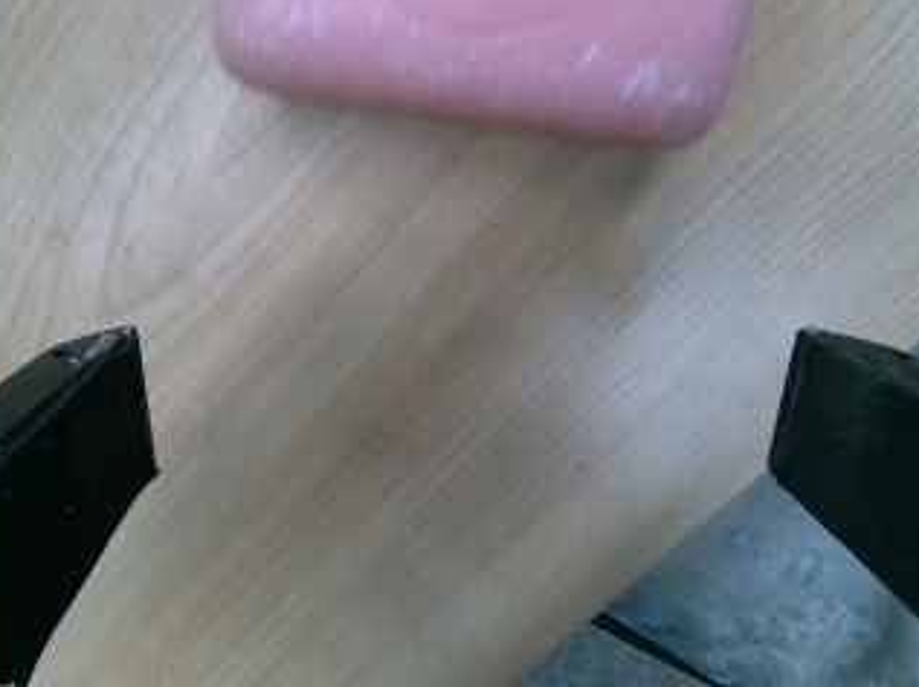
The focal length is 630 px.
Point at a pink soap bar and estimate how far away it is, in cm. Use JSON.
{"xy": [604, 65], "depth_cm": 8.5}
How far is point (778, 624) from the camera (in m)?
0.198
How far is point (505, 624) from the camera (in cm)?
14.5
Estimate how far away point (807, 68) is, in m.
0.111
